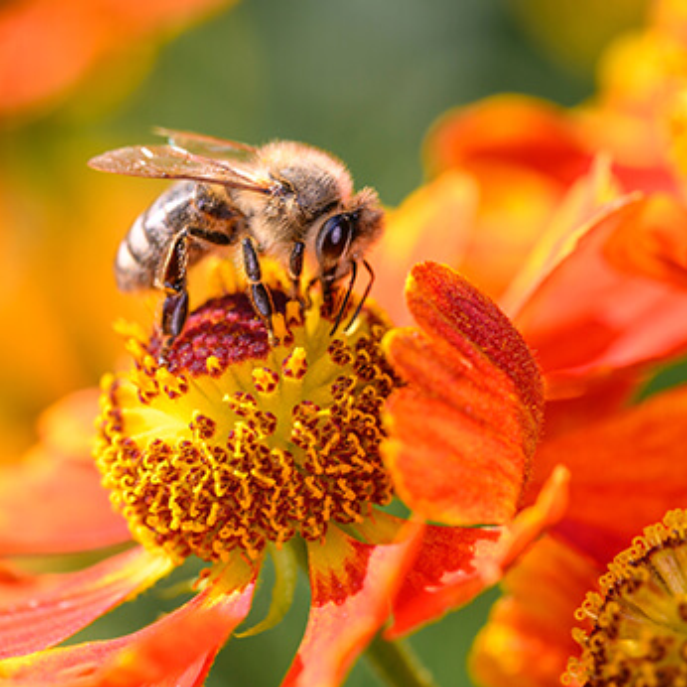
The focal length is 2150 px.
[request] Depth estimate for the orange petal near (461, 404), please. Answer in cm. Number only.
[reply] 8.6
[request] How far back from the lens is the disc floret near (247, 429)? Answer in cm. Number only.
[reply] 9.6
[request] The disc floret near (247, 429) and the orange petal near (461, 404): distance? Answer in cm. Number only.
[reply] 1.4
[request] How much distance lies between the spot at pixel (16, 543) and the bee near (243, 219), point to point? Answer in cm. Number only.
[reply] 2.1
[request] Can you tell how far the bee is from the camera? Answer in cm. Number only.
[reply] 10.4
[request] How far is the spot at pixel (582, 558) from me, looking through this camera? Answer in cm. Number only.
[reply] 9.8
[request] the depth at the spot at pixel (247, 537)? Answer in cm. Number only.
[reply] 9.7
[request] 6.2 centimeters: is the spot at pixel (340, 296) farther than that from the camera? Yes or no?
[reply] Yes.
